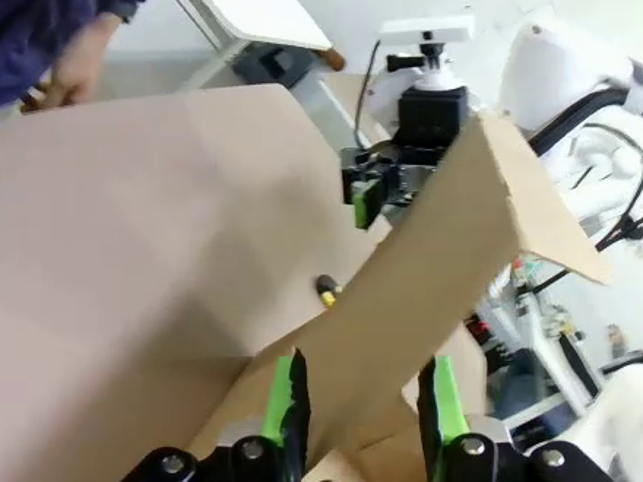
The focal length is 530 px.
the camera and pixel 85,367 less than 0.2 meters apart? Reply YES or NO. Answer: NO.
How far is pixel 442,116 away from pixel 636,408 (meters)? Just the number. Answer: 0.580
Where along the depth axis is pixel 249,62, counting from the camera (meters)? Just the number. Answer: 2.786
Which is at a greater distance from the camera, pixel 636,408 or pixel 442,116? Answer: pixel 636,408
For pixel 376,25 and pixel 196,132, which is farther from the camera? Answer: pixel 376,25
